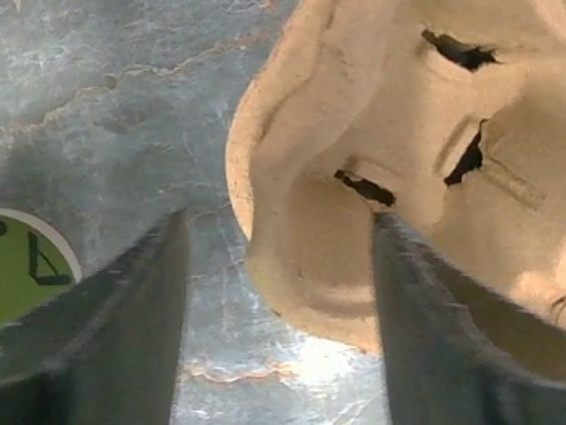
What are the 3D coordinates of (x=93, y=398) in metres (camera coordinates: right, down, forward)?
(-0.021, 0.020, 0.079)

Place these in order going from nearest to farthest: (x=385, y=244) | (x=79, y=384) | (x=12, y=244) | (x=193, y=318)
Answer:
1. (x=79, y=384)
2. (x=385, y=244)
3. (x=12, y=244)
4. (x=193, y=318)

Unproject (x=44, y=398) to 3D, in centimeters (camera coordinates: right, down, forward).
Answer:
(-2.1, 1.6, 6.3)

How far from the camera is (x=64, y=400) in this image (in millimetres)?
69

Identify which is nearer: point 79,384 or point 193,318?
point 79,384

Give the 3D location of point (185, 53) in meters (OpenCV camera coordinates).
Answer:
(-0.035, -0.057, 0.246)

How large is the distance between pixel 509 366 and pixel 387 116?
0.127m

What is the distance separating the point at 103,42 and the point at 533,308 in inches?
6.61

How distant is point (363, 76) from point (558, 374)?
9.1cm

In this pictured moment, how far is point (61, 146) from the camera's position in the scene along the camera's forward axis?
0.843 ft

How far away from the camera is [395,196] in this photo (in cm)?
20.6

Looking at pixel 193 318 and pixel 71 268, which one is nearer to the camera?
pixel 71 268

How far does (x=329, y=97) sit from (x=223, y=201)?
12.2 cm

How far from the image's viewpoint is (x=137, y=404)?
100 mm

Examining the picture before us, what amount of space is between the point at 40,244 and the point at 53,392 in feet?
0.618

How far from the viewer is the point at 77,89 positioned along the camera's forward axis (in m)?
0.250

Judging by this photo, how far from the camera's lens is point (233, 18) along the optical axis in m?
0.243

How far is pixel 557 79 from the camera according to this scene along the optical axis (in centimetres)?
18.5

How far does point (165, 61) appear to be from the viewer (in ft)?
0.811

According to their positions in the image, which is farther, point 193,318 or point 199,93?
point 193,318

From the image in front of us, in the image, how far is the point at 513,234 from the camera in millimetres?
195

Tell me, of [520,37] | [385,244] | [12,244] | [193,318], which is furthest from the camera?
[193,318]

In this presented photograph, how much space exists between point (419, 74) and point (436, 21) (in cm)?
1.7
